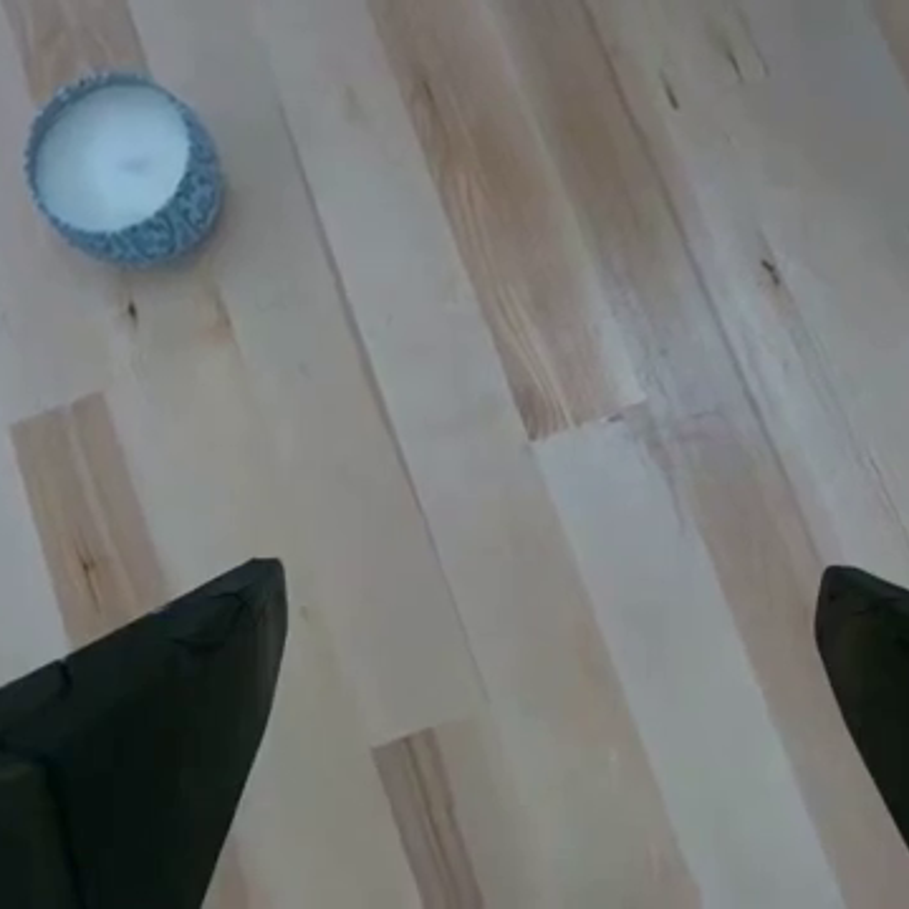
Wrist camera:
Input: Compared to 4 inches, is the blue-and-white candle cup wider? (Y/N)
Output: N.
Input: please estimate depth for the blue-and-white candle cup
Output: 10.9 inches.
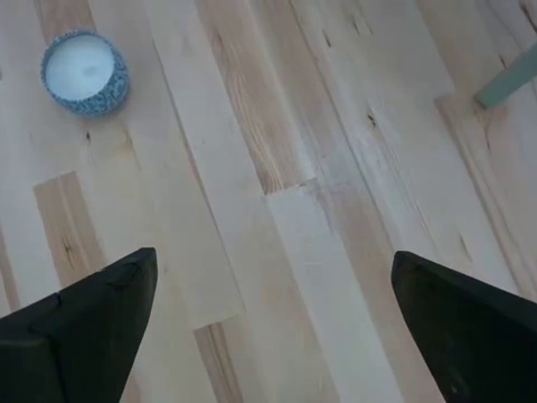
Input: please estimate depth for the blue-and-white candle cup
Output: 10.9 inches.
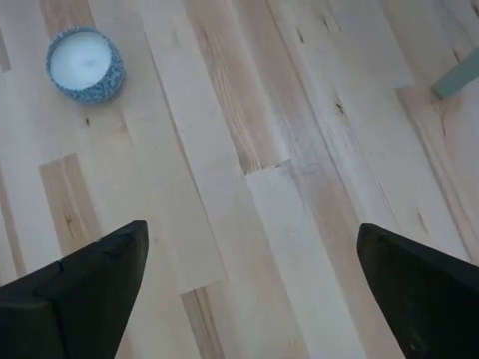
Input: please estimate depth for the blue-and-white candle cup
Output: 10.9 inches.
